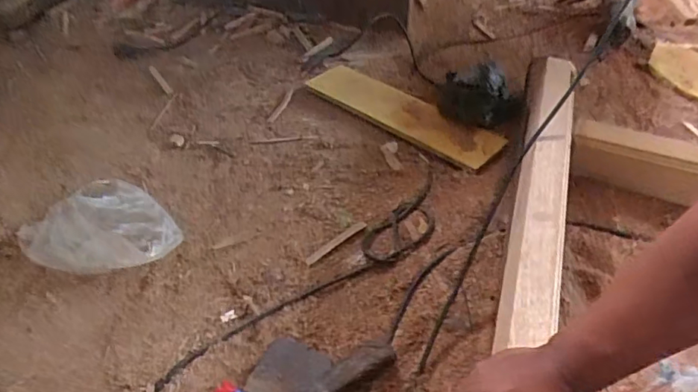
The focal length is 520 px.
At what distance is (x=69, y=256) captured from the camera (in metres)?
0.85

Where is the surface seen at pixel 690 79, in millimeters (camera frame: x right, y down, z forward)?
(783, -268, 1203)

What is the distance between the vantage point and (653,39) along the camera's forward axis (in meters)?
1.34

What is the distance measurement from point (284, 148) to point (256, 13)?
1.782 ft

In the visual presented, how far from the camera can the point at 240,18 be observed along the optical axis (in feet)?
4.85

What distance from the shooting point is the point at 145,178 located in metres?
1.04

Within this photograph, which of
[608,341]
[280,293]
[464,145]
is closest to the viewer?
[608,341]

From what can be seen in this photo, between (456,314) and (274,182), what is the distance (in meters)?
0.43

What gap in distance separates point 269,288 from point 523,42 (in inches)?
38.37

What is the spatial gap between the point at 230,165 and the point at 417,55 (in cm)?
71.9

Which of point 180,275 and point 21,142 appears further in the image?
point 21,142

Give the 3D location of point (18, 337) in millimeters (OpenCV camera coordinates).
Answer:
(-510, 219, 808)

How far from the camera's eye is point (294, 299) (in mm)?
819

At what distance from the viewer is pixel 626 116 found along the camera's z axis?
44.66 inches

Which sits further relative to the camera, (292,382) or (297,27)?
(297,27)

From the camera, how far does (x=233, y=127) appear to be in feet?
3.74

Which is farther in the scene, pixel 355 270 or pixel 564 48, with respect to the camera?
pixel 564 48

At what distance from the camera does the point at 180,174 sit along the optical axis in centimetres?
105.1

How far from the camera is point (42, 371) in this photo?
2.506 feet

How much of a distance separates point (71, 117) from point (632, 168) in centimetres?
117.7

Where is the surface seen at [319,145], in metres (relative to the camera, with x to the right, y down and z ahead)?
(-0.061, -0.105, 1.089)

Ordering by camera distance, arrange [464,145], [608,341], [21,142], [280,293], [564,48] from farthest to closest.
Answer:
[564,48] > [21,142] > [464,145] > [280,293] > [608,341]

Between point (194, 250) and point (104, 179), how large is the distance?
274mm
